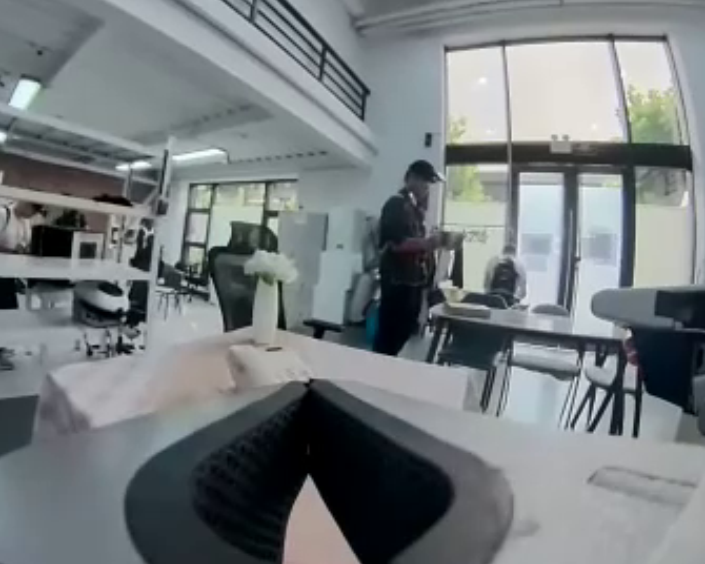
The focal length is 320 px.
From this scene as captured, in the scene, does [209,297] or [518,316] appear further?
[209,297]

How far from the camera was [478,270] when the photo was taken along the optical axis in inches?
158.16

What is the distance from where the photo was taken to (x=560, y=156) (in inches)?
142.64

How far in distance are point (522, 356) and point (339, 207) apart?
10.740 ft

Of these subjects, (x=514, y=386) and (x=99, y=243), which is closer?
(x=99, y=243)

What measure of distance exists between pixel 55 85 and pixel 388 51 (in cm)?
459.7

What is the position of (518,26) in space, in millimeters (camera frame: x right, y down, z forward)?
(2492, -3437, 3387)

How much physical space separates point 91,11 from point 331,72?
118.91 inches

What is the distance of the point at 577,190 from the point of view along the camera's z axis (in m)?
3.615

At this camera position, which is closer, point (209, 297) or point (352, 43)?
point (352, 43)

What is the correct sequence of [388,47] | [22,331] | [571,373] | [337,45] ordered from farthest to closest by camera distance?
[388,47]
[337,45]
[571,373]
[22,331]

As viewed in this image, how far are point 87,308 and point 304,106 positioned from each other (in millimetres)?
2580

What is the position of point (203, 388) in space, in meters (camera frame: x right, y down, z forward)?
(-0.288, 0.220, 0.590)

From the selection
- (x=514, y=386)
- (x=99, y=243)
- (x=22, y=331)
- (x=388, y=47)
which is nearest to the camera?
(x=22, y=331)

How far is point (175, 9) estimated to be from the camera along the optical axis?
4.581 ft

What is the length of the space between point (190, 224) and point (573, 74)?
6879 millimetres

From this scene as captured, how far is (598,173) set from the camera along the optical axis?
3.487 meters

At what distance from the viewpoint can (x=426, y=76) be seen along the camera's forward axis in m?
4.038

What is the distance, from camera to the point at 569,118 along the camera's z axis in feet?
11.565

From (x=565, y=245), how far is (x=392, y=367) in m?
3.941

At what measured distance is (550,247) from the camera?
3807 millimetres

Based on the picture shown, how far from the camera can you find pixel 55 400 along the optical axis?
0.436 meters

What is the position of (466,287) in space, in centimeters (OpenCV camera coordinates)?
(144.5, 9.1, 404.4)
